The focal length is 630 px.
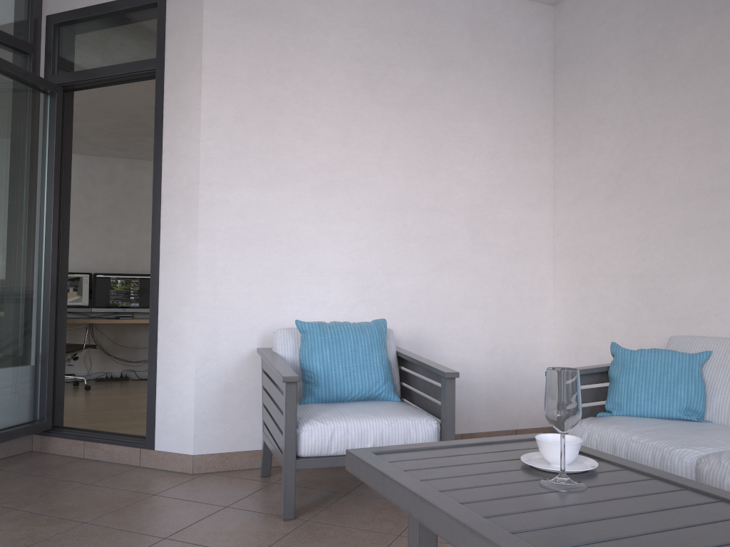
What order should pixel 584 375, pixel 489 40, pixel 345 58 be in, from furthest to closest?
pixel 489 40, pixel 345 58, pixel 584 375

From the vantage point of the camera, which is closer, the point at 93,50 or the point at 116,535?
the point at 116,535

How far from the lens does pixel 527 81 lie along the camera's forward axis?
13.6 ft

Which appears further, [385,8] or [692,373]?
[385,8]

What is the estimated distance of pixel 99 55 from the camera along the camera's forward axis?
12.0 ft

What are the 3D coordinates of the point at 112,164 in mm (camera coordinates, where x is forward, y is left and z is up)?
(7688, 3065, 1331)

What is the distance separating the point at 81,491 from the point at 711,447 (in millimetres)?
2706

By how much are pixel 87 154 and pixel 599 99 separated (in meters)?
6.02

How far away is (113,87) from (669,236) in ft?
14.0

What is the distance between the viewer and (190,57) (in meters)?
3.38

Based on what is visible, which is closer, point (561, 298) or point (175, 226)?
point (175, 226)

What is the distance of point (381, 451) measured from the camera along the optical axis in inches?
72.7

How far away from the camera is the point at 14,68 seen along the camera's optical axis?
3.37 meters

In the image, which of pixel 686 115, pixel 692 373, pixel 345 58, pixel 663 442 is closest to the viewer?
pixel 663 442

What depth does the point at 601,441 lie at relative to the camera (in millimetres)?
2620

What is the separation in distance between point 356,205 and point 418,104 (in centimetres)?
76

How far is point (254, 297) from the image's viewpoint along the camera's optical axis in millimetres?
3415

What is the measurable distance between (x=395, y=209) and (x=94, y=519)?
2222 millimetres

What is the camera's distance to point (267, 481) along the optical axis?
316cm

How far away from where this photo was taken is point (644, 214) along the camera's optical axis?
11.4 feet

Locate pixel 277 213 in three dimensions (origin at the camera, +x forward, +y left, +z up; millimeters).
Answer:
(3476, 480, 331)

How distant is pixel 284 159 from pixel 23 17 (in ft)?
5.95

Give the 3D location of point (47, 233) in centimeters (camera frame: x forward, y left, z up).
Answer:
(366, 184, 23)
